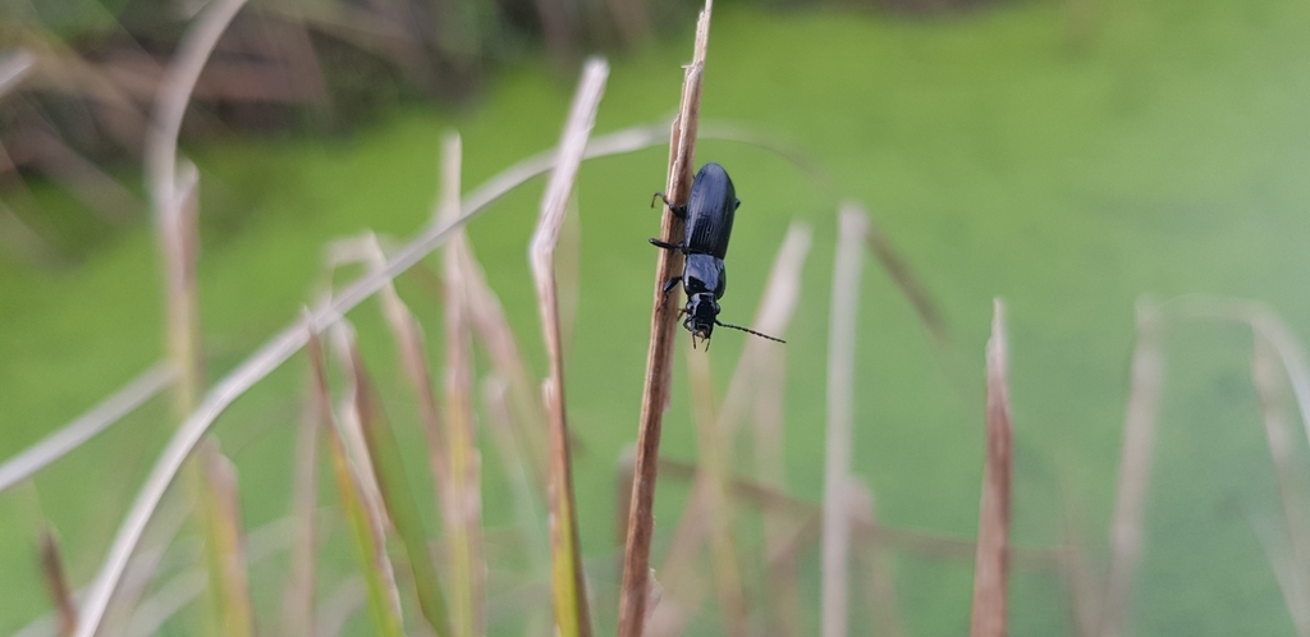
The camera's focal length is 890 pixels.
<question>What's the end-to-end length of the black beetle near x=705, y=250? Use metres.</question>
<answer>0.015</answer>
